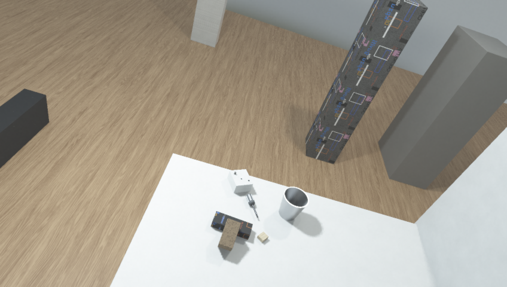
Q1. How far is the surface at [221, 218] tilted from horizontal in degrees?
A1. 0 deg

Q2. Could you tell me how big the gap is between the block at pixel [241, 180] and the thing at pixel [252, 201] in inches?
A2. 1.0 inches

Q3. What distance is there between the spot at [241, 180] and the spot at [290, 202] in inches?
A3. 7.4 inches

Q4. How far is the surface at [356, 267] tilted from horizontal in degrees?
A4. 0 deg

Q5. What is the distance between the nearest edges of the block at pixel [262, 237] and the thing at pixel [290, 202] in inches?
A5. 4.0 inches

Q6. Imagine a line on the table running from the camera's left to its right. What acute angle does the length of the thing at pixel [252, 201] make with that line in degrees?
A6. 70 deg

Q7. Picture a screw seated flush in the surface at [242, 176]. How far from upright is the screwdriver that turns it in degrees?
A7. 0 deg

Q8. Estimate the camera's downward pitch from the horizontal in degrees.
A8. 38 deg

